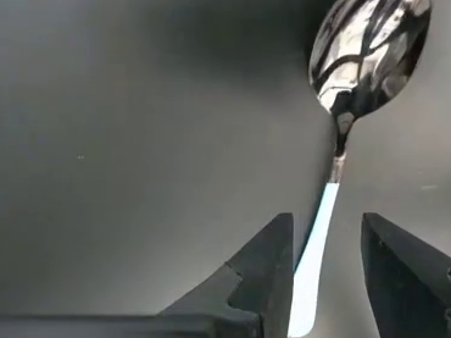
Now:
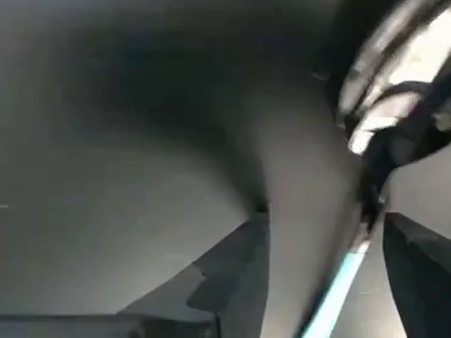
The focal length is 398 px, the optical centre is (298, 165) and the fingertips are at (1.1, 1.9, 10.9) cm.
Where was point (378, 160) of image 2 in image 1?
[343, 110]
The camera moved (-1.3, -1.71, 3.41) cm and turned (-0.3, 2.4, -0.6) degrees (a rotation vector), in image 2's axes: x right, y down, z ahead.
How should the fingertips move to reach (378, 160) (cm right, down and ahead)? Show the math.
Match in image 1: (343, 110)
Lens distortion: small
With the camera's turn undone = (343, 110) rotated by (0.3, -2.4, 0.6) degrees = (327, 108)
Shift in y = 108 - 160 = -52 px
Pixels from centre = 108 - 165 = -57 px
Depth = (focal length · move down - pixels from centre · move ahead) / shift = (398 · (-1.71) - (-57) · 3.41) / (-52) = (-680.58 - (-194.37)) / (-52) = -486.21 / (-52) = 9.4 cm
Right of the camera = (x - centre x) · depth / focal length = (378 - 298) · 9.4 / 398 = 1.9 cm
Down from the camera = (y - centre y) · depth / focal length = (160 - 165) · 9.4 / 398 = -0.1 cm
Offset = (right, down, depth) - fingertips = (1.9, -0.1, 9.4) - (1.1, 1.9, 10.9) = (0.8, -2.0, -1.5) cm
Would closing now pinch that exact spot? no
